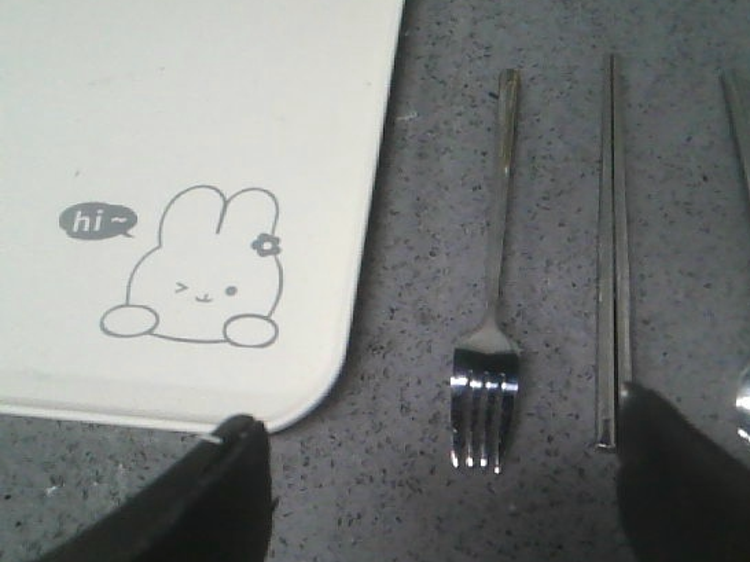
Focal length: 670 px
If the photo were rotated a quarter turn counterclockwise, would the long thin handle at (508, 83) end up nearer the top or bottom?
top
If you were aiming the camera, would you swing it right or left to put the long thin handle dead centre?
right
